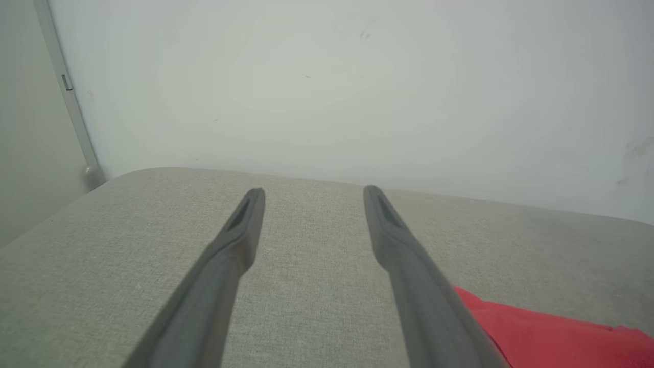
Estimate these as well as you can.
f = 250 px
The depth of the surface at (599,205) is 64 centimeters.
Of the two, the surface at (312,279) and the surface at (349,150), the one nearest the camera is the surface at (312,279).
Looking at the surface at (304,229) and the surface at (245,100), what sits nearer the lens is the surface at (304,229).
Measured from the camera, the surface at (155,127) is 63 centimeters away.
